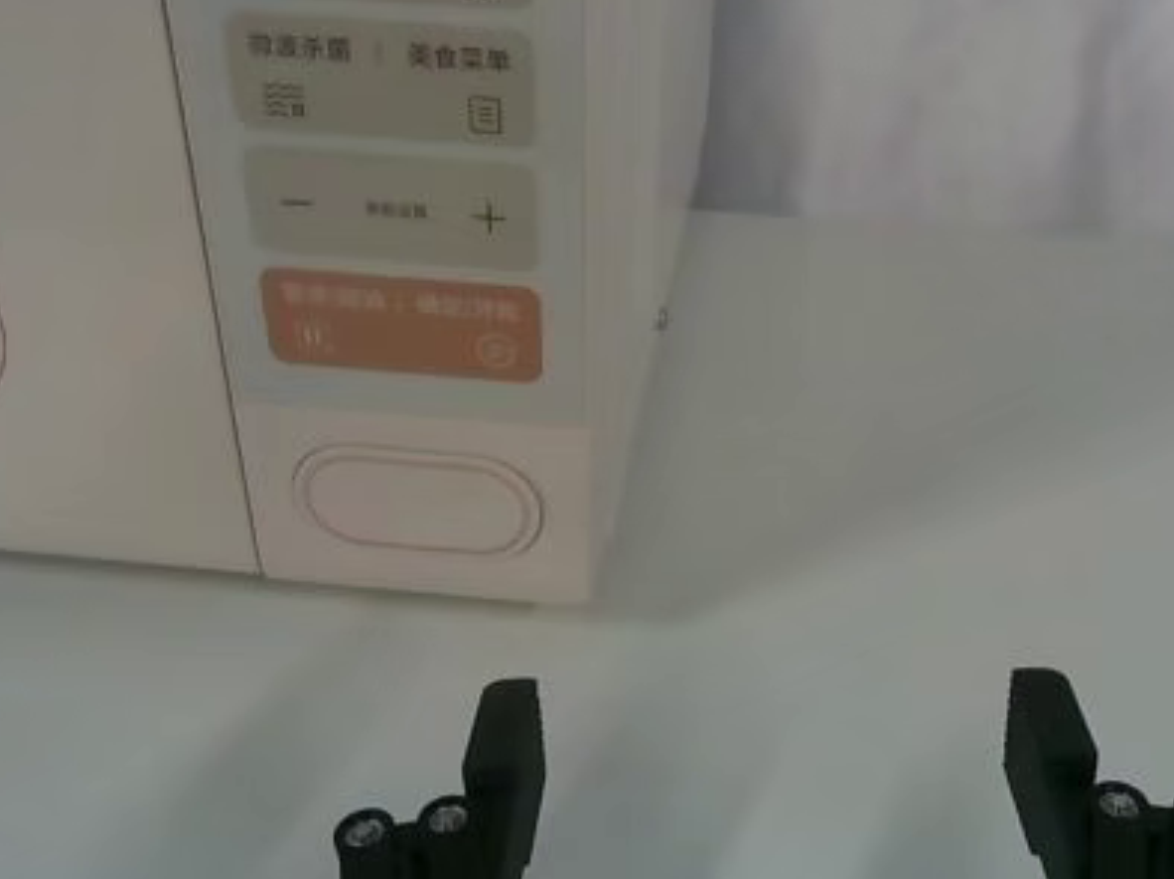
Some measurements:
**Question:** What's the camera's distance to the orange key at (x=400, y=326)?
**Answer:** about 24.2 cm

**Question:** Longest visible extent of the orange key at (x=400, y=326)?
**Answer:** about 5.7 cm

